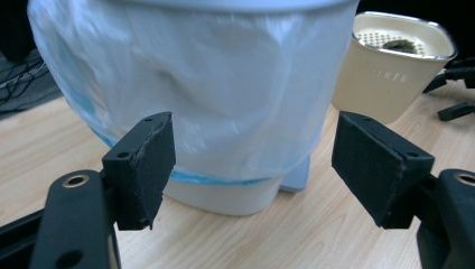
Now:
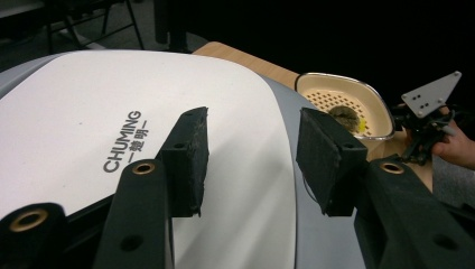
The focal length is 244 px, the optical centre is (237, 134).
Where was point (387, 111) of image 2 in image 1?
[450, 41]
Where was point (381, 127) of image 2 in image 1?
[441, 58]
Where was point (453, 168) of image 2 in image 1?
out of view
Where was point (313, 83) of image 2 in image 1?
[371, 23]
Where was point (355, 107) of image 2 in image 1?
[414, 42]
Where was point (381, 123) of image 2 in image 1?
[442, 56]
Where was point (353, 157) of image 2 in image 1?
on the gripper
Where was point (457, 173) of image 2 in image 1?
out of view
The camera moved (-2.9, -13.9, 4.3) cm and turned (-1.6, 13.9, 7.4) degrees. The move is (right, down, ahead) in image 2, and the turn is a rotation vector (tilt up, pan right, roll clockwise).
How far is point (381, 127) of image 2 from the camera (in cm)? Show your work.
Match in image 1: (441, 58)
Lens distortion: small
Corrected for the turn = (441, 58) rotated by (1.6, -13.9, -7.4) degrees = (348, 43)
Parallax in y = 43 - 127 = -84 px
Pixels from centre = 43 - 134 = -91 px
Depth = (focal length * move down - pixels from centre * move ahead) / parallax = (244 * (-13.9) - (-91) * 4.3) / (-84) = (-3391.6 - (-391.3)) / (-84) = -3000.3 / (-84) = 35.7 cm
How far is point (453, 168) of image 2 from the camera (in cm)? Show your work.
Match in image 1: out of view, so can't triangulate
Estimated depth: about 134.5 cm
